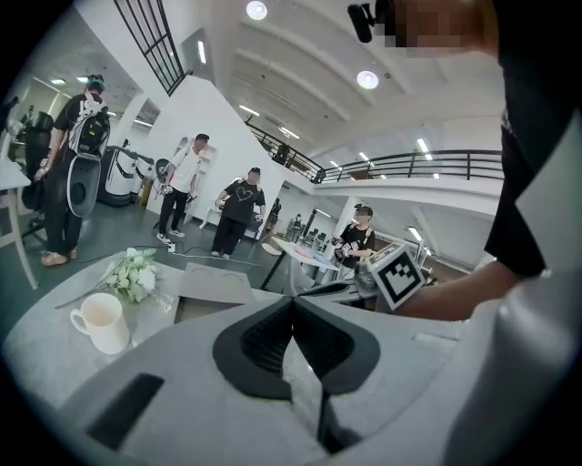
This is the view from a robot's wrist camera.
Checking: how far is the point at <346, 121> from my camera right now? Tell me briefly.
Estimated at 514 centimeters.

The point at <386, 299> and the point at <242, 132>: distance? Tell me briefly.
Roughly 420 centimeters in a straight line.

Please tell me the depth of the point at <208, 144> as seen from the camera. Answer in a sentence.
I'd say 277 centimeters.

